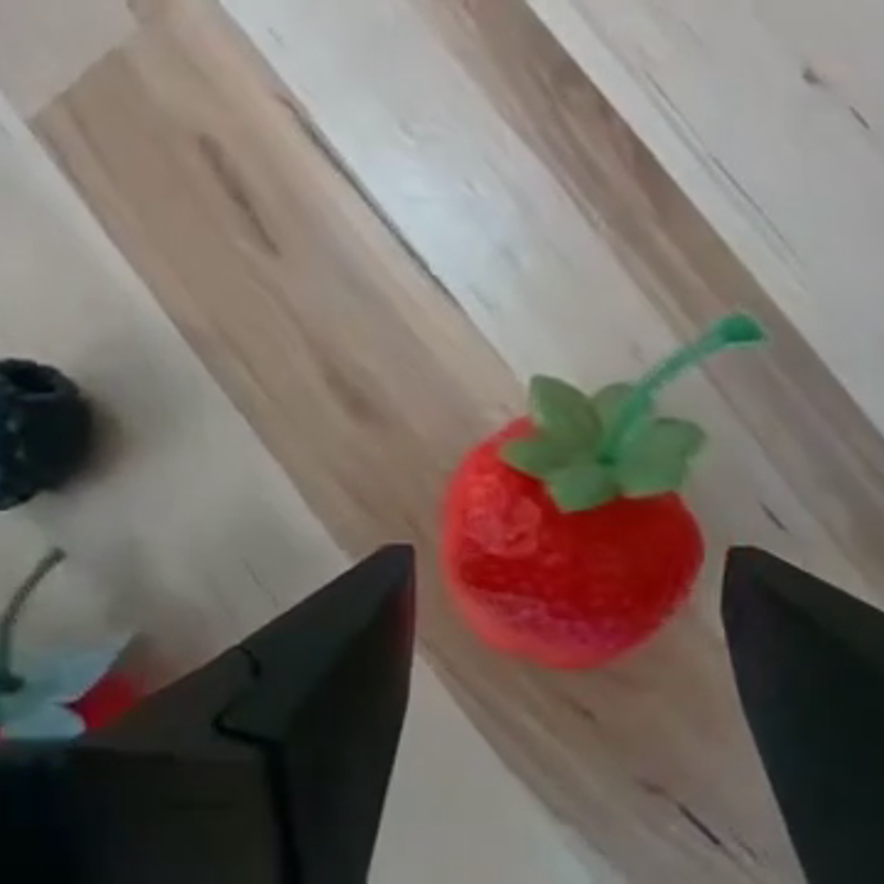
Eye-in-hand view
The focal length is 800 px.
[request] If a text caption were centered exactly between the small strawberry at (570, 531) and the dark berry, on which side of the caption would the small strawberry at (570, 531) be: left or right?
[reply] right
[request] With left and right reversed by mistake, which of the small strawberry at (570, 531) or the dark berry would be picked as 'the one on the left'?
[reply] the small strawberry
